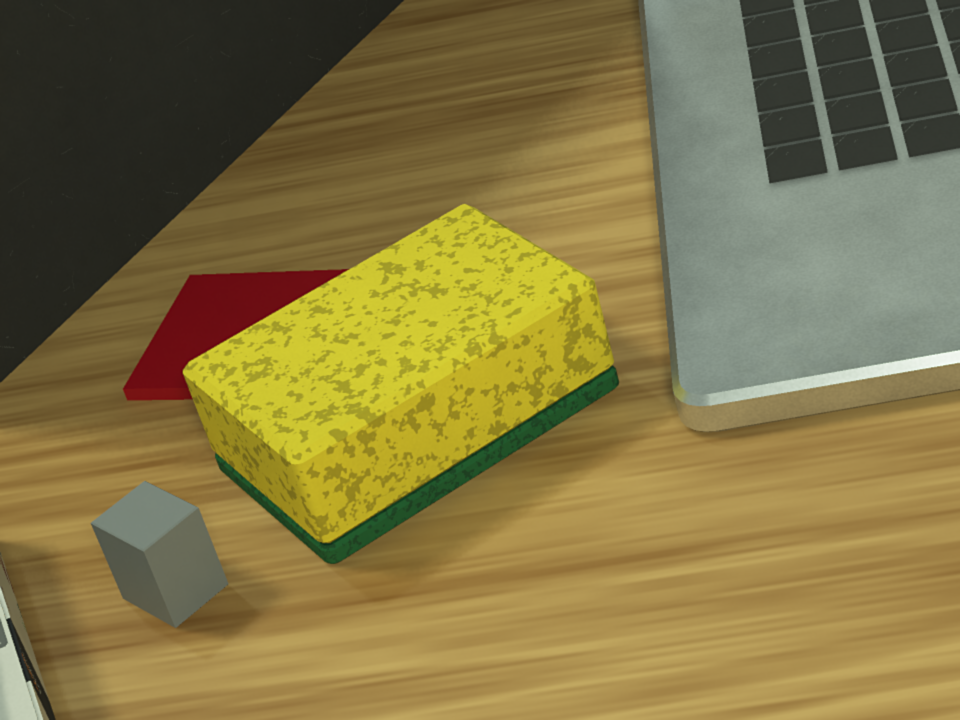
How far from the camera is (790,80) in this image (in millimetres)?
678

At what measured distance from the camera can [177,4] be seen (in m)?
0.71

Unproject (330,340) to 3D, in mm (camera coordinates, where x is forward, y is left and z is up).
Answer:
(586, 37, 5)

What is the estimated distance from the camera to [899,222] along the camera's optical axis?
61.1 cm

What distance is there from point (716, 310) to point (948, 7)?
152 millimetres

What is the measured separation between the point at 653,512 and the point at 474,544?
0.04 metres

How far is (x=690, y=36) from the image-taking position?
0.71 meters

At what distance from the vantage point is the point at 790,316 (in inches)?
23.20

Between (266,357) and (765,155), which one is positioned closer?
(266,357)

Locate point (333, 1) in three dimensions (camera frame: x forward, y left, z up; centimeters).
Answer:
(77.1, 4.8, 11.8)

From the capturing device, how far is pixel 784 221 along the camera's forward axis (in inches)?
24.54

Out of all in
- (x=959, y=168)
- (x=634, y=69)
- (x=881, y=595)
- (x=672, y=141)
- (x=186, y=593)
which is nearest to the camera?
(x=881, y=595)

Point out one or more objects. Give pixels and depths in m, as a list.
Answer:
- sponge [402, 379]: 0.566 m

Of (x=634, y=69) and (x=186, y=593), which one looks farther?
(x=634, y=69)

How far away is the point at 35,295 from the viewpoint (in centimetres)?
67.6

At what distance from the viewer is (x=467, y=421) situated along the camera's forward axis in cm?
57.6

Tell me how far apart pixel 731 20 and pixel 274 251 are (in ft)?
0.51

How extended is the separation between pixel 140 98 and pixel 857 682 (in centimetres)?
30.7
